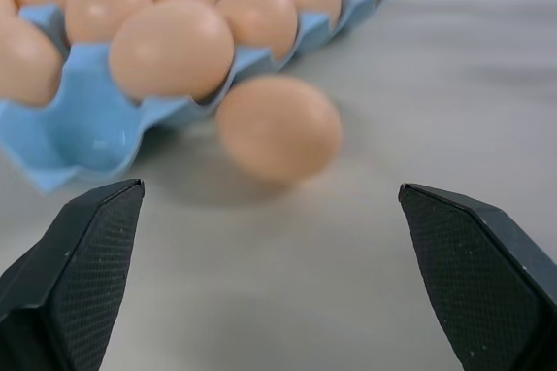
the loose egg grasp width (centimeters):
4.7
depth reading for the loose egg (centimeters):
13.9
